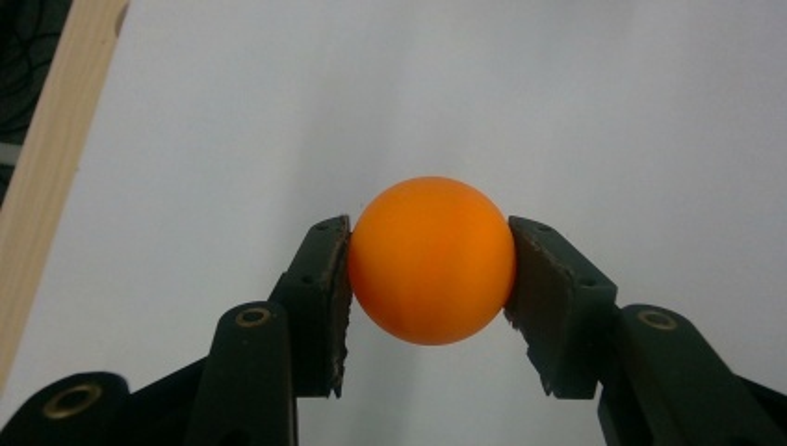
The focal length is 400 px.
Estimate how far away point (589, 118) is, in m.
0.24
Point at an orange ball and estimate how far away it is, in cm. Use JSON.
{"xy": [433, 259], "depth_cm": 7.5}
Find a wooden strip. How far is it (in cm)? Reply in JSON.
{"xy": [30, 210], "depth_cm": 34.5}
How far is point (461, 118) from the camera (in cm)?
25.9
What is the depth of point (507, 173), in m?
0.25
